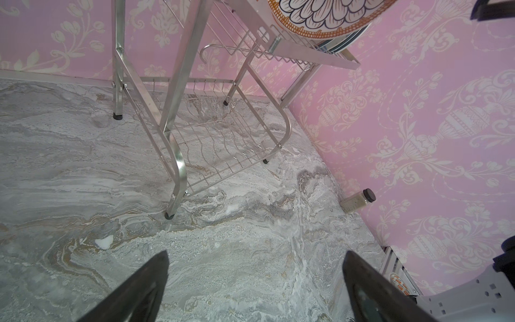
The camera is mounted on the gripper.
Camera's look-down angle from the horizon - 41°
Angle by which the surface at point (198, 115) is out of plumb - 89°
